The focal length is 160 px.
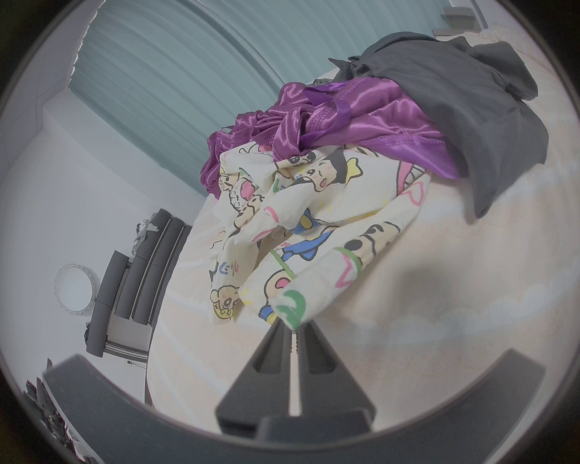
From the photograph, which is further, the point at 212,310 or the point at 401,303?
the point at 212,310

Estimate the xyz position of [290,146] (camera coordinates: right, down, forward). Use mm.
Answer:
(0, -67, 112)

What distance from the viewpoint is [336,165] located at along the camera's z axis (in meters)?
0.103

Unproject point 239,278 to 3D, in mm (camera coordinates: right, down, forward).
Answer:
(-45, 41, 133)

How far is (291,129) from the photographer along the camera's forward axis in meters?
0.109

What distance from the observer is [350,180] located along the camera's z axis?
0.102m

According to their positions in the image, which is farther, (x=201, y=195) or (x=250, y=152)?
(x=201, y=195)

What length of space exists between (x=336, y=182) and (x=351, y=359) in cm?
11.1

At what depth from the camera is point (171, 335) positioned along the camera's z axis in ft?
0.699

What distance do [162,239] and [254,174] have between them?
182.2 centimetres

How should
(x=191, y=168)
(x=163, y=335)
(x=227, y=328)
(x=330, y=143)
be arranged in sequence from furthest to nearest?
(x=191, y=168) → (x=163, y=335) → (x=227, y=328) → (x=330, y=143)

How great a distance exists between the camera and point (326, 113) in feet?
0.322

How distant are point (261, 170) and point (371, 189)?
0.271 ft

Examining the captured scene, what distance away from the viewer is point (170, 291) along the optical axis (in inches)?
12.68

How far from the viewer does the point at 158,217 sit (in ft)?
4.522

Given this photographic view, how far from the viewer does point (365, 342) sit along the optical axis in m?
0.069

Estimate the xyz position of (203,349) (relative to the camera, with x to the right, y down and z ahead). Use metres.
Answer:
(-0.102, 0.140, 0.144)

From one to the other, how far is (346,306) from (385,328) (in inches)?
1.02

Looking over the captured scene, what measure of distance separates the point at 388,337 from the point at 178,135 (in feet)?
6.416

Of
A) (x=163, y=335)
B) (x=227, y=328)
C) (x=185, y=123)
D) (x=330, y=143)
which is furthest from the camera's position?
(x=185, y=123)

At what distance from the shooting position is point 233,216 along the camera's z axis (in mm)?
138

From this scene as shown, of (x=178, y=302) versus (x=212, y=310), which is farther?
(x=178, y=302)

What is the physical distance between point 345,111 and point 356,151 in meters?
0.030
